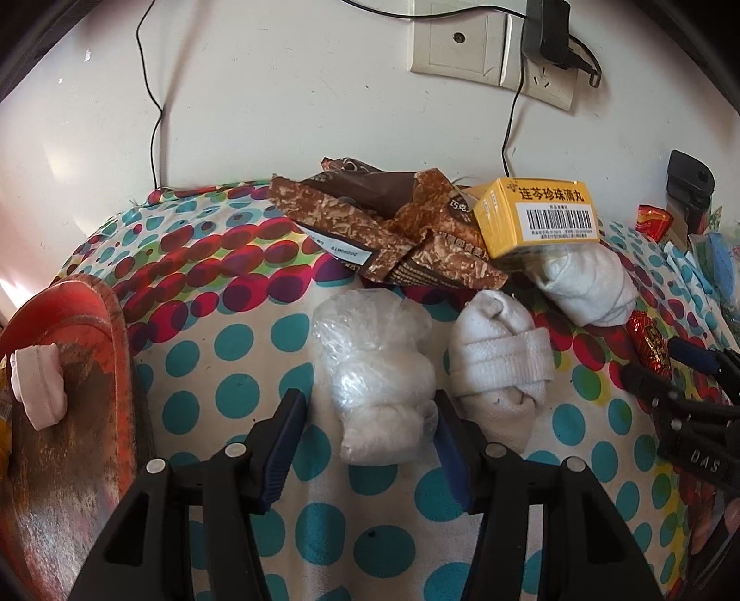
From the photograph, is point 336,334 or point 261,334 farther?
point 261,334

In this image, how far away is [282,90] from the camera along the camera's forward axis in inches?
7.55

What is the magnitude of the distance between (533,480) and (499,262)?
9.9cm

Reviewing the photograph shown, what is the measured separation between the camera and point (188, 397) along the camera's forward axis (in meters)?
0.124

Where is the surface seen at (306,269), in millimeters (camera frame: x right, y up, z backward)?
(-37, 32, -177)

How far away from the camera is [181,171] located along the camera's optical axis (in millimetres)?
248

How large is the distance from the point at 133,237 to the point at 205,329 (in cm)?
18.6

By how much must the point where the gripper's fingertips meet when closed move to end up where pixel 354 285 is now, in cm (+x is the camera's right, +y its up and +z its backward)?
(-0.5, 5.4, -2.9)

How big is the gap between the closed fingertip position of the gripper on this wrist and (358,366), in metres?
0.036

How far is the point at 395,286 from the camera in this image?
0.555 feet

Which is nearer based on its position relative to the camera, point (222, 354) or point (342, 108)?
point (222, 354)

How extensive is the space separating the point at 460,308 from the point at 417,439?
93 mm

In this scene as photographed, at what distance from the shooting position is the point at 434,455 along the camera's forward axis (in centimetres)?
11.2

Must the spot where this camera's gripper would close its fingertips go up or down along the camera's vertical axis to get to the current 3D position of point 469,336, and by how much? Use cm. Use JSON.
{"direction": "up", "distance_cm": 2.7}

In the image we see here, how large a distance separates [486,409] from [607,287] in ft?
0.348

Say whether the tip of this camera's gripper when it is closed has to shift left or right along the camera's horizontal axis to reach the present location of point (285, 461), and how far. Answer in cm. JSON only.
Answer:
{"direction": "left", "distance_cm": 2.5}

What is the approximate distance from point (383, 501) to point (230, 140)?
32.5 centimetres

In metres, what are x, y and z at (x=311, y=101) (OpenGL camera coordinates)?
(-0.050, 0.202, -0.203)

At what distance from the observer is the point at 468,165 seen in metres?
0.251

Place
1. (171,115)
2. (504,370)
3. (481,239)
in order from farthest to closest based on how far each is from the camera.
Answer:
1. (171,115)
2. (481,239)
3. (504,370)

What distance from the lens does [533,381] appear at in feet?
0.326

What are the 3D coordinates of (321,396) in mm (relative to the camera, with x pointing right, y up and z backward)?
(-19, -34, -121)

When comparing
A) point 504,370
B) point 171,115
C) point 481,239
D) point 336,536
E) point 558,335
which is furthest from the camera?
point 171,115

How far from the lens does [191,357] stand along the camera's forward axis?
0.457ft

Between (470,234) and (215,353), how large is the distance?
0.482 ft

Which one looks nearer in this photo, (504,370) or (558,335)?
(504,370)

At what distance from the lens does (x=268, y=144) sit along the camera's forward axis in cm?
23.7
